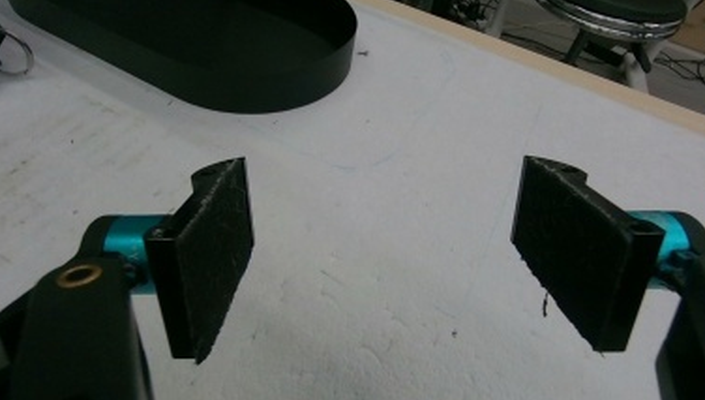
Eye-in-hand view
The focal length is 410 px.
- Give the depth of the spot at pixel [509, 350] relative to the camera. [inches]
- 7.0 in
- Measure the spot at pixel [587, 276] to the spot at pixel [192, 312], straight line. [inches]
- 3.1 in
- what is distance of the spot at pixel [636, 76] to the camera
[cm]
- 158.8 cm
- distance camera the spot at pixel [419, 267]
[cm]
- 20.0 cm
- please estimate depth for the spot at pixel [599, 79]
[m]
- 0.358 m
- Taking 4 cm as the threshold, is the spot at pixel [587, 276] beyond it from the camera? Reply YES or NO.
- YES
